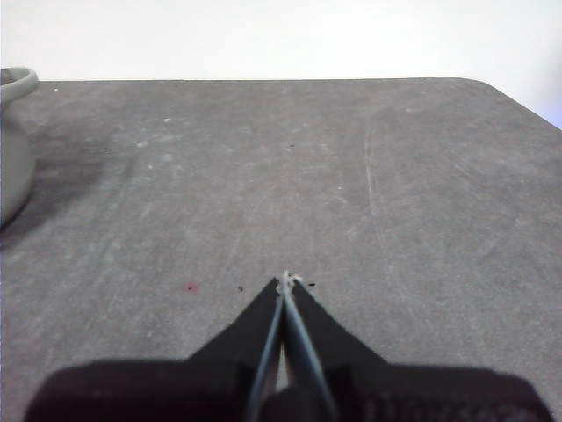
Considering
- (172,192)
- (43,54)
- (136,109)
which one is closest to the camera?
(172,192)

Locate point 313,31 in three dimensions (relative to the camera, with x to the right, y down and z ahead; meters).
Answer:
(0.043, -0.307, 0.683)

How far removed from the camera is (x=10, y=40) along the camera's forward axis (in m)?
0.660

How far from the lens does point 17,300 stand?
27.8cm

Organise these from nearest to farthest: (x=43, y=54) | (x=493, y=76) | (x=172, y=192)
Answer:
(x=172, y=192) < (x=43, y=54) < (x=493, y=76)

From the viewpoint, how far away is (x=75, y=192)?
396 mm

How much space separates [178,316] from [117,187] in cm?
19.4

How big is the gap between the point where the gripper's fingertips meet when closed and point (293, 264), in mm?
182

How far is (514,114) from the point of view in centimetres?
60.3

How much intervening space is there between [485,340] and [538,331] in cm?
4.0

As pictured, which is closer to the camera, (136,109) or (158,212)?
(158,212)

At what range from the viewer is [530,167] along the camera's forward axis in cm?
46.0

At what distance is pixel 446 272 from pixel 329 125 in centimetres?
30.6

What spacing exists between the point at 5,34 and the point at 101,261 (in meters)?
0.575

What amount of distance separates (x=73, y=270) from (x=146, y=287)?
0.063 meters

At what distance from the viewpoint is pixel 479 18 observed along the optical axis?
0.686 metres

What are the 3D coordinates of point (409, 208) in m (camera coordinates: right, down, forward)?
(0.118, -0.001, 0.384)

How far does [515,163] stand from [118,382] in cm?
50.9

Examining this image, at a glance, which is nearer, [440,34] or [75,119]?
[75,119]

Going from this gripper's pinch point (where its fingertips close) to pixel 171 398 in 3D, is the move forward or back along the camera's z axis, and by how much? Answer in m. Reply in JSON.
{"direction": "back", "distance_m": 0.082}

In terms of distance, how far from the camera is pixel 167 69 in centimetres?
70.4

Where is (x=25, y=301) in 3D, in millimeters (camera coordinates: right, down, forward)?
(-184, 64, 278)

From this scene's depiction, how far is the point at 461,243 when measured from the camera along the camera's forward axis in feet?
1.119

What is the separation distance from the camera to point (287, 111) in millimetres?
603

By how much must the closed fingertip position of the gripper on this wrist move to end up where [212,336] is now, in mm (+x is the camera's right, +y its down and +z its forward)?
(-49, 56, 123)

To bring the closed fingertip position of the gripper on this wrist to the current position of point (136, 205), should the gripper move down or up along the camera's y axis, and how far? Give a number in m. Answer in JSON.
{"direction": "up", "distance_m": 0.030}

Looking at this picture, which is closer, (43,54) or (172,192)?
(172,192)
